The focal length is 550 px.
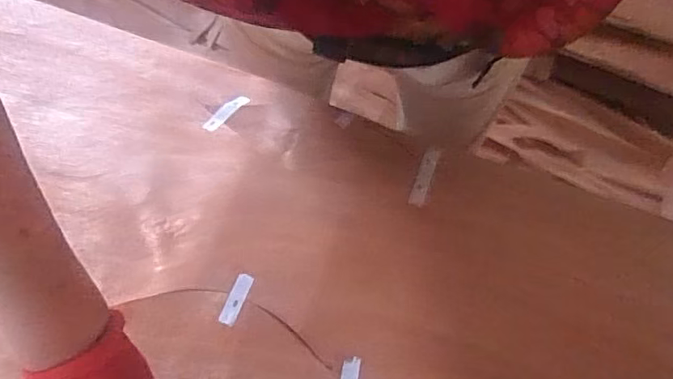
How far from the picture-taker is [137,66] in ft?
1.860

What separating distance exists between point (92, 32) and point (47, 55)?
0.052 metres

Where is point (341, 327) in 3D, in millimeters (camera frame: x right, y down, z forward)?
(4, 113, 454)

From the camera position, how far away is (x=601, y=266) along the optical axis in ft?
1.688

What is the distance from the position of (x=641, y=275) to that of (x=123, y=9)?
1487 mm

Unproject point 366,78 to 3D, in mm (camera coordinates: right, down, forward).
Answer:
(76, -284, 1422)

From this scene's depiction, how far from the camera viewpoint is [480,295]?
0.477 meters

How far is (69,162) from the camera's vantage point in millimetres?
509

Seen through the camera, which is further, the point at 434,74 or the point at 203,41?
the point at 203,41

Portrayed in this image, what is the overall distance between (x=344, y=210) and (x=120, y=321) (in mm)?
211

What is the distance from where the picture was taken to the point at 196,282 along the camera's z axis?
0.461m

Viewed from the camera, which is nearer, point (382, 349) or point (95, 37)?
point (382, 349)

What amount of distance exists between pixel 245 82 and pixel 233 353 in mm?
269

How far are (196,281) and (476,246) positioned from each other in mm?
248

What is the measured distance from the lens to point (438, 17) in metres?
0.318

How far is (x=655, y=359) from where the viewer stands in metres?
0.450

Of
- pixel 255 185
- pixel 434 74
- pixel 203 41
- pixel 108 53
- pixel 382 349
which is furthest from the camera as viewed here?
pixel 203 41

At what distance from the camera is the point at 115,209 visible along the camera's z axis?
19.42 inches

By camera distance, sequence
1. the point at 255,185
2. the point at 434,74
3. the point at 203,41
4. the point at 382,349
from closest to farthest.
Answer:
1. the point at 382,349
2. the point at 255,185
3. the point at 434,74
4. the point at 203,41

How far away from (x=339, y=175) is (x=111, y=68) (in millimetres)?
263

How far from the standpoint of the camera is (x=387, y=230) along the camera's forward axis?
492 mm

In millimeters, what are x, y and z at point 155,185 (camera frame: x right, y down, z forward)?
(-165, -3, 504)
